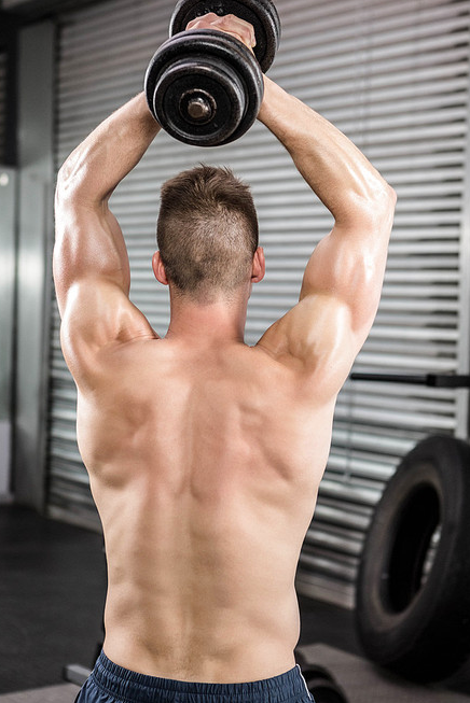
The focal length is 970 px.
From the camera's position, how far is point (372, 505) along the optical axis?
13.4 ft

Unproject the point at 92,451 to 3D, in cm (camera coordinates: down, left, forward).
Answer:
(15, 21, 144)

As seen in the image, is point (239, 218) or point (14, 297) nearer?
point (239, 218)

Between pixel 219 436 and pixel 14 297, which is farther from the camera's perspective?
pixel 14 297

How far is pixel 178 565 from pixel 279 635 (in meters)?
0.19

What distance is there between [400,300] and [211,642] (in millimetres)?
2741

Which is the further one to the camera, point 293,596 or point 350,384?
point 350,384

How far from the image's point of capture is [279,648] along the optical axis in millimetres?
1424

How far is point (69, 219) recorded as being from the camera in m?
1.51

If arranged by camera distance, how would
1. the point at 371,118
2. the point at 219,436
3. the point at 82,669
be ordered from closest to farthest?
the point at 219,436, the point at 82,669, the point at 371,118

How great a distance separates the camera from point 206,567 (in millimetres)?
1384

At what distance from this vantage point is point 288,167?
442cm

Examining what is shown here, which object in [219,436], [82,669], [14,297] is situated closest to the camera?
[219,436]

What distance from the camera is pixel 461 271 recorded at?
3.68 m

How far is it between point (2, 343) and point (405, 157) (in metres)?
3.16

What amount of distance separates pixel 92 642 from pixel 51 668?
30 cm

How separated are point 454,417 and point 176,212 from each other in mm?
2571

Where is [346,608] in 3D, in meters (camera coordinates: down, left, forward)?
(1.07, -0.46, 4.04)

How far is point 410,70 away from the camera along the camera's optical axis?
12.8ft

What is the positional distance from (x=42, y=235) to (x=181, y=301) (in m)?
4.68

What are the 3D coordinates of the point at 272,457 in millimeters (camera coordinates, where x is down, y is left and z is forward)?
(149, -52, 1365)

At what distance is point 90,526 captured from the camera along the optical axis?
5510 mm

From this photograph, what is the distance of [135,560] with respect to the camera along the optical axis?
4.65 ft
